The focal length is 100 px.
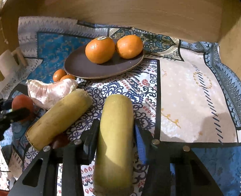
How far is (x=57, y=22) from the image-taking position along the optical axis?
8.90 inches

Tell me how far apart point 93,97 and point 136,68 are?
108 mm

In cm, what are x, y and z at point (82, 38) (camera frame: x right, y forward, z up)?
(-13.2, 31.0, 20.9)

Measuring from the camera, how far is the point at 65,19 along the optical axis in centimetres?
23.6

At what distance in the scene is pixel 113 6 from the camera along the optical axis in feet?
0.808

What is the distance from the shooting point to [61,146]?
0.343 ft

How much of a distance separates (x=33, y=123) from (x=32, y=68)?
30.0cm

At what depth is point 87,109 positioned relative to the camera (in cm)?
14.2

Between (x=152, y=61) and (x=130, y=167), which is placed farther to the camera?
(x=152, y=61)

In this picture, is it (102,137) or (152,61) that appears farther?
(152,61)

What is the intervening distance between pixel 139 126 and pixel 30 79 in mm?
340

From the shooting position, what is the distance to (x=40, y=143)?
0.092 metres

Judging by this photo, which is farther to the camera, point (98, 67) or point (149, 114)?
point (98, 67)

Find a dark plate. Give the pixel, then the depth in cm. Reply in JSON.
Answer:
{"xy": [78, 66], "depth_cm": 22.8}

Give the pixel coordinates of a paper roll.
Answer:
(6, 62)

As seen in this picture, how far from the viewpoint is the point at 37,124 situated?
0.096m

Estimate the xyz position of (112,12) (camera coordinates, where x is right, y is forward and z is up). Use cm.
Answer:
(-2.2, 26.5, 28.7)

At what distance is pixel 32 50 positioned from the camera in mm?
264

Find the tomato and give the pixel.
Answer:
(23,103)

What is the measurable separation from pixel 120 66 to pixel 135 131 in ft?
0.492

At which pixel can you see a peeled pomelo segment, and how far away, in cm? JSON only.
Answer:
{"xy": [50, 91], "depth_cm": 14.1}
